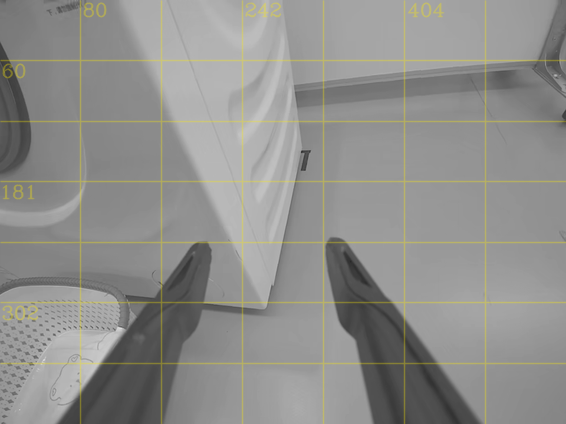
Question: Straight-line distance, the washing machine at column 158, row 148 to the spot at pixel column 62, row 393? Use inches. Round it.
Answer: 16 inches

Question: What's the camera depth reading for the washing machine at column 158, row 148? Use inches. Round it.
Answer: 9 inches

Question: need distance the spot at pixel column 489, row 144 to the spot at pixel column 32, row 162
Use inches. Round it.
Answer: 30 inches

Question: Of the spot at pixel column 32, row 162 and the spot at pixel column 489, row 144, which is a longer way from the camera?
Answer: The spot at pixel column 489, row 144

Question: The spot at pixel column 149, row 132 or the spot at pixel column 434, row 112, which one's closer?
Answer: The spot at pixel column 149, row 132

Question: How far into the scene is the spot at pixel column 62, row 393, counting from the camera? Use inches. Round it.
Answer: 15 inches

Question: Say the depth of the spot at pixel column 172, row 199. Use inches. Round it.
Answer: 11 inches

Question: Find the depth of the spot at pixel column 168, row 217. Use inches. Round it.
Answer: 12 inches

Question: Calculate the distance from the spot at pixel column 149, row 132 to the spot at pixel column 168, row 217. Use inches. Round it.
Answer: 4 inches

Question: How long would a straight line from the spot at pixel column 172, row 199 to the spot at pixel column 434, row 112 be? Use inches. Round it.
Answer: 27 inches

